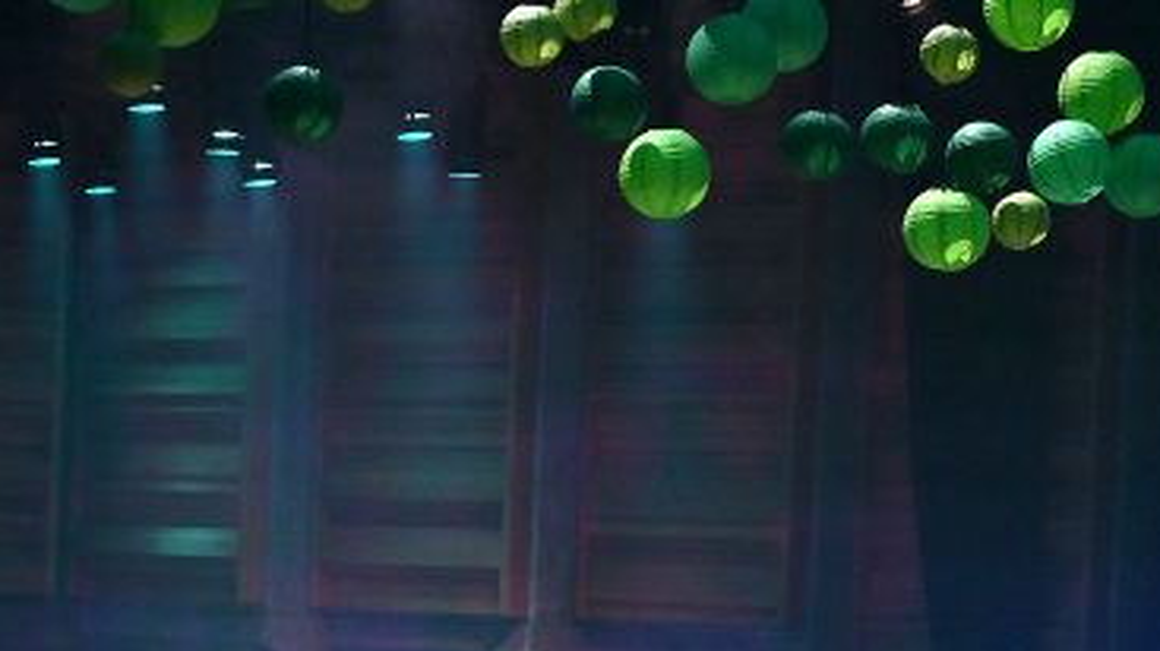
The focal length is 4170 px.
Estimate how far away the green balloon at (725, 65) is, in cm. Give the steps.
Edges: (682, 61), (778, 61)
True span ≈ 24.1 cm
Span in pixels = 778 − 682 = 96 px
Depth = focal length × true span / span in pixels = 4170 × 24.1 / 96 = 1046.8 cm
